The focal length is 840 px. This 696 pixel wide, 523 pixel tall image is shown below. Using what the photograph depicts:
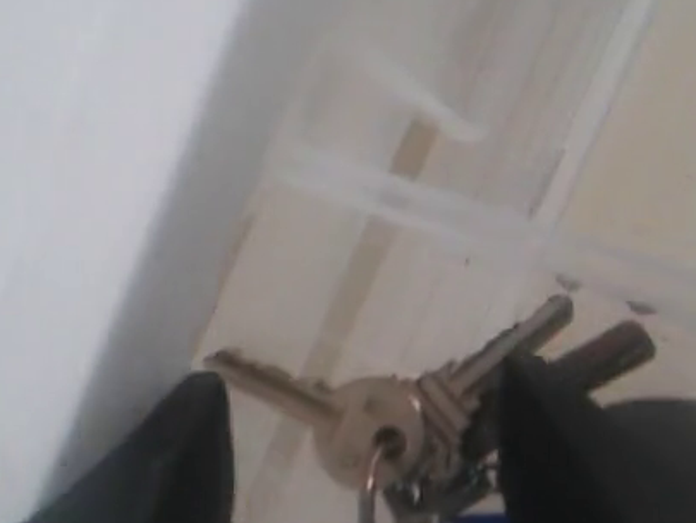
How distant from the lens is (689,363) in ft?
0.990

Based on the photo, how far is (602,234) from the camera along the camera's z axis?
12.70 inches

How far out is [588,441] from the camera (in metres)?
0.094

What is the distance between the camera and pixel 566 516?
7.9 cm

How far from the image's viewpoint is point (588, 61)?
13.10 inches

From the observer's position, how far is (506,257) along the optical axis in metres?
0.337

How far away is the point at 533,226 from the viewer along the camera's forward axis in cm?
33.5

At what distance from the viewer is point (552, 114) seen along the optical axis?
33.5cm
